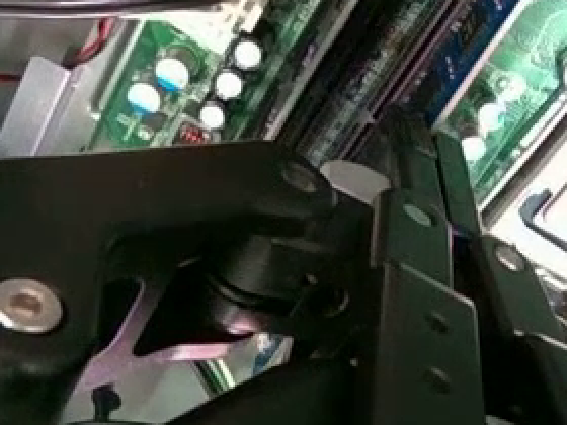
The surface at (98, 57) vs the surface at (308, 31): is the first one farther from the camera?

yes

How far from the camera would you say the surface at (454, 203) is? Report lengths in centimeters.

13.9 cm

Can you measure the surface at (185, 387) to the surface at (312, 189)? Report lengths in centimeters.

15.8 cm

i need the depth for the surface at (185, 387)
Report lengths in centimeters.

26.0 cm

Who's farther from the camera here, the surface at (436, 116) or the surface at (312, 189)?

the surface at (436, 116)

